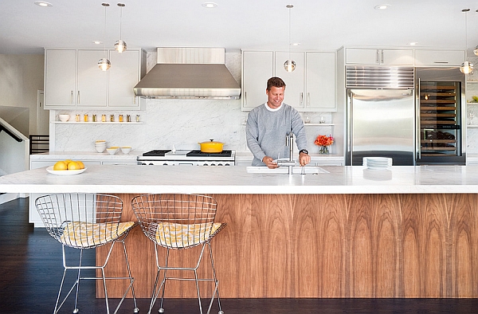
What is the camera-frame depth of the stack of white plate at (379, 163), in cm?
329.1
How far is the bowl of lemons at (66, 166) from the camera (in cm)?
289.6
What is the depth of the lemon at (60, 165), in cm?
290.0
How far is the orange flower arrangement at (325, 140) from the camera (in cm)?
555.9
